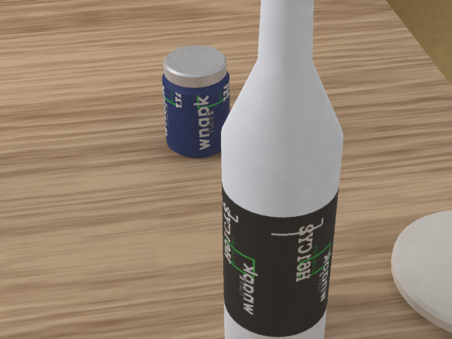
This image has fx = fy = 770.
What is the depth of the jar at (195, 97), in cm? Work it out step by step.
Physical size: about 11.0 cm
Edges: (194, 45), (197, 157)
Apparent size = sqrt((197 - 194)^2 + (157 - 45)^2) = 112 px
Distance = focal length * physical size / apparent size = 770 * 11.0 / 112 = 75.6 cm
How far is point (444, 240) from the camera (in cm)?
65.5
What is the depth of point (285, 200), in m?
0.47
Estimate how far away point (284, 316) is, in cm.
52.7
